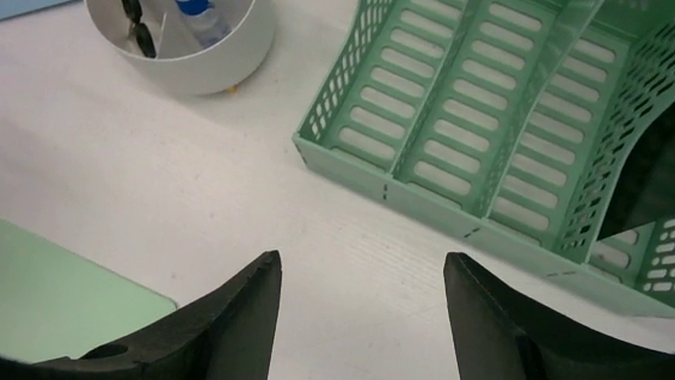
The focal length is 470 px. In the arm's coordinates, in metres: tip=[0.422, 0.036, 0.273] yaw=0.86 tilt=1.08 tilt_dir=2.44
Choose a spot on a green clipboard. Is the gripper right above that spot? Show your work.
Green clipboard: pixel (49, 304)
Going straight down, the gripper lands at: (367, 291)
Offset right in the image ≈ -0.290 m
Offset up in the image ≈ -0.011 m
Image right, in the arm's axes = (cos(yaw), sin(yaw)) = (cos(0.86), sin(0.86)) = (0.652, 0.758)
Image up, in the arm's axes = (-sin(yaw), cos(yaw)) = (-0.758, 0.652)
Move = offset right * image right + offset up * image up = -0.290 * (0.652, 0.758) + (-0.011) * (-0.758, 0.652) = (-0.181, -0.227) m
New position = tip + move = (0.422, 0.036) + (-0.181, -0.227) = (0.241, -0.191) m
Length of the move = sqrt((-0.181)^2 + (-0.227)^2) = 0.290 m
Lined up (within 0.02 m)? 0.290 >= 0.02, so no
